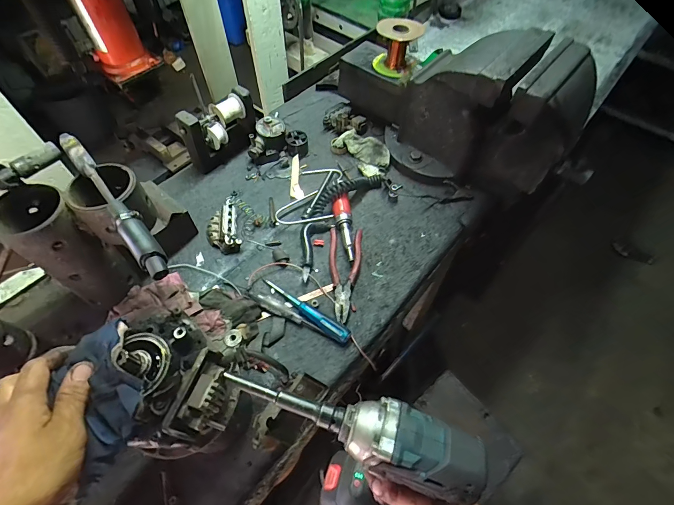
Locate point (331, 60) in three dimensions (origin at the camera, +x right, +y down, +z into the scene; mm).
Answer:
(-16, -544, 971)

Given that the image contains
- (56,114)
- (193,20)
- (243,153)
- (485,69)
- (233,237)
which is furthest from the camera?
(56,114)

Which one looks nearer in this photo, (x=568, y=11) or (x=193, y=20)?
(x=193, y=20)

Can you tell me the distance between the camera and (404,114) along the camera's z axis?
77.9cm

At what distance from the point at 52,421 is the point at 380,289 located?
0.50m

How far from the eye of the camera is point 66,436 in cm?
27.0

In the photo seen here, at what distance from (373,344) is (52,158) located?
568mm

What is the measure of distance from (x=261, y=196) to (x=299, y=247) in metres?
0.17

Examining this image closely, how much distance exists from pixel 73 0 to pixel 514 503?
188.5 cm

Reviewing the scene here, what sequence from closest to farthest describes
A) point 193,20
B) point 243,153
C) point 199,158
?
point 199,158 → point 243,153 → point 193,20

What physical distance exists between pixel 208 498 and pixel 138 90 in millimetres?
2637

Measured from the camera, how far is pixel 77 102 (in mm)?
2064

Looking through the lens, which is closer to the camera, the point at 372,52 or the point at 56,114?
the point at 372,52

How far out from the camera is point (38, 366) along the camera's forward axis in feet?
1.02

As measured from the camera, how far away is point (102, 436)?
29.9 cm

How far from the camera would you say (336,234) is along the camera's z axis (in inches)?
28.11

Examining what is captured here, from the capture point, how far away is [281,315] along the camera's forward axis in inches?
24.18

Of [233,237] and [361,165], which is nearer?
[233,237]

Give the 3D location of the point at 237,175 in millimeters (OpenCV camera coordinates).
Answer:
(-233, -181, 805)

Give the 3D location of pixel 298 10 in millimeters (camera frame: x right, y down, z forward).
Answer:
(-116, -731, 1037)

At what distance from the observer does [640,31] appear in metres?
1.12

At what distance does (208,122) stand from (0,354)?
0.52 m

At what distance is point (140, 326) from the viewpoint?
1.200 ft
